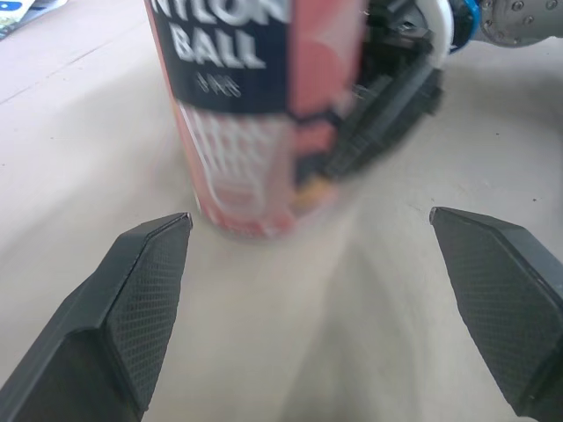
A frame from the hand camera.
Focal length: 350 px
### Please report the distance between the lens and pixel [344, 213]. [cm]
That's 15.2 centimeters.

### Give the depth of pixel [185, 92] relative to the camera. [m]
It's roughly 0.097 meters from the lens.

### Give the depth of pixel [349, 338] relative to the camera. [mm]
About 118 millimeters.

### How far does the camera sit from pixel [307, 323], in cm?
Pixel [307, 323] sits about 12.1 centimeters away.

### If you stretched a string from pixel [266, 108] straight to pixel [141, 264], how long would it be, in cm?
Around 5.2 centimeters.

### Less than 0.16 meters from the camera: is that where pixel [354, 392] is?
yes

